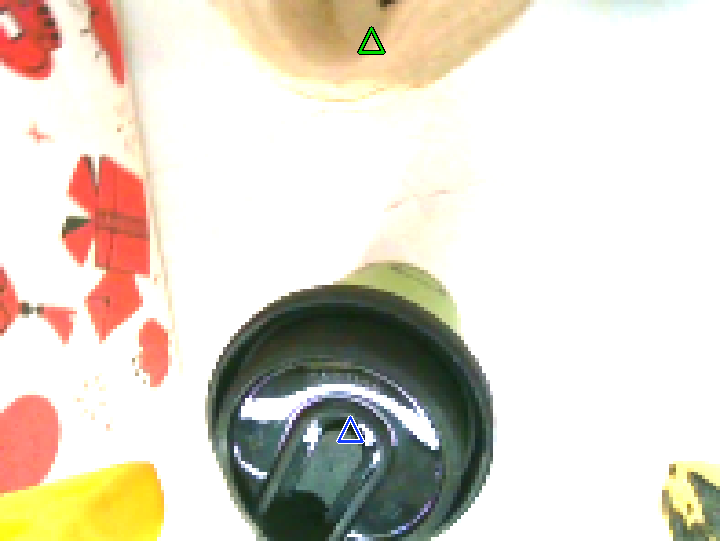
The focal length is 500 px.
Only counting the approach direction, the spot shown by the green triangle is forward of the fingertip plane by 10.9cm.
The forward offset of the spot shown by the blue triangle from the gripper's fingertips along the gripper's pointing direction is 3.8cm.
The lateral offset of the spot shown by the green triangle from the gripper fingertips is 1.2cm left.
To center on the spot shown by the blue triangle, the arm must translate left.
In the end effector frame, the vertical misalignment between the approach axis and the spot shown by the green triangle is 7.6cm up.
